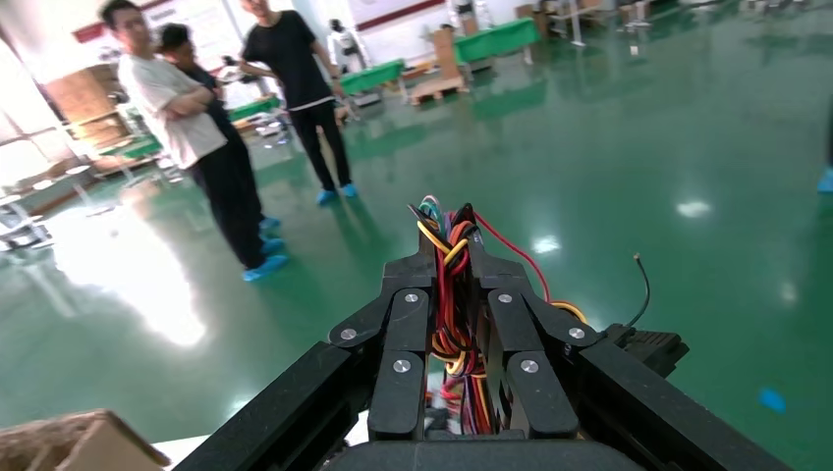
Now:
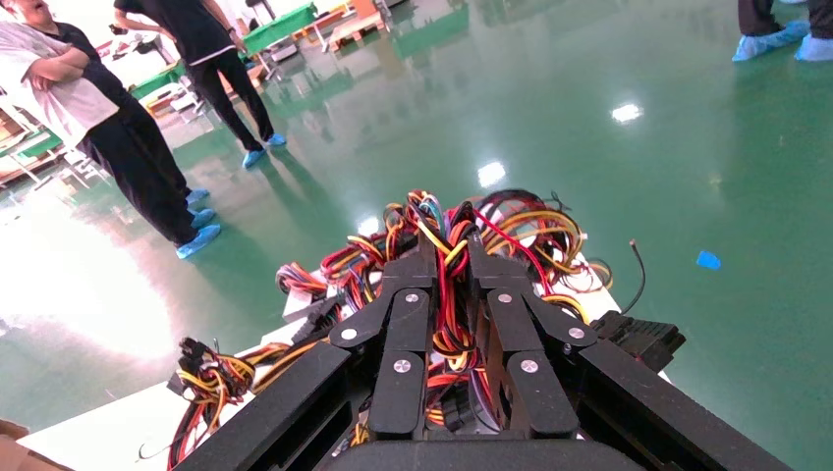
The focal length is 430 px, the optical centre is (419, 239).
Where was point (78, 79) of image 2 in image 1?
[200, 114]
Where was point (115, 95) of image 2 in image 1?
[227, 130]
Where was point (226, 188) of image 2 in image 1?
[294, 218]
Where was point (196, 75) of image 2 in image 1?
[294, 119]
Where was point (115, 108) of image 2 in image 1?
[224, 140]
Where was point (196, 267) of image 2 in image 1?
[259, 292]
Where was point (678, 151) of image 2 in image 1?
[748, 269]
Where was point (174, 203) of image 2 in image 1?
[251, 230]
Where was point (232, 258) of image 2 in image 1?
[292, 290]
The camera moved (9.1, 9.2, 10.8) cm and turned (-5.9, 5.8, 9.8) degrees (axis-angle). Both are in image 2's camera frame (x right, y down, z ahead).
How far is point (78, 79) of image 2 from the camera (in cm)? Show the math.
Same point in image 1: (200, 114)
Lens distortion: small
Without the rotation = (200, 114) rotated by (5.9, -5.8, -9.8) degrees = (109, 102)
Disparity in x = 109 − 78 = 31 px
Pixels from centre = 109 − 419 = -310 px
Depth = (focal length × move right − pixels from centre × move ahead) / disparity = (430 × 9.1 − (-310) × 10.8) / 31 = (3913 − (-3348)) / 31 = 7261 / 31 = 234.2 cm
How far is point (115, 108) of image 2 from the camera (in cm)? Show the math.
Same point in image 1: (224, 140)
Lens distortion: small
Without the rotation = (224, 140) rotated by (5.9, -5.8, -9.8) degrees = (143, 127)
Disparity in x = 143 − 115 = 28 px
Pixels from centre = 143 − 419 = -276 px
Depth = (focal length × move right − pixels from centre × move ahead) / disparity = (430 × 9.1 − (-276) × 10.8) / 28 = (3913 − (-2980.8)) / 28 = 6893.8 / 28 = 246.2 cm
